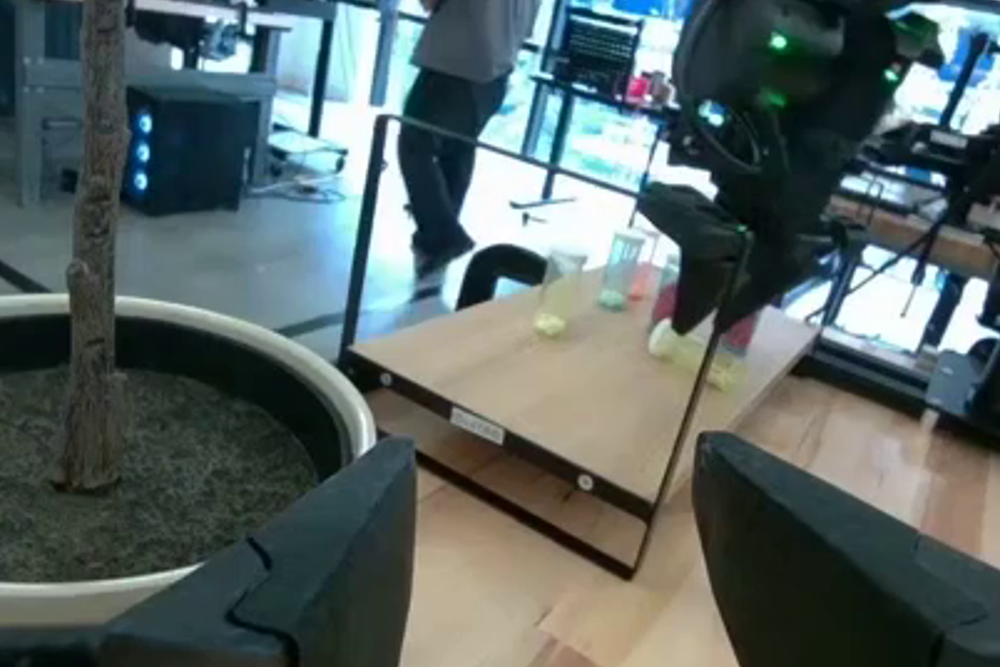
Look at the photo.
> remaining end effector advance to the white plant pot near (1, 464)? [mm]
66 mm
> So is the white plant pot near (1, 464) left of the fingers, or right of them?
left
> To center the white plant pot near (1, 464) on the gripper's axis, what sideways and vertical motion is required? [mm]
121 mm to the left, then 36 mm down
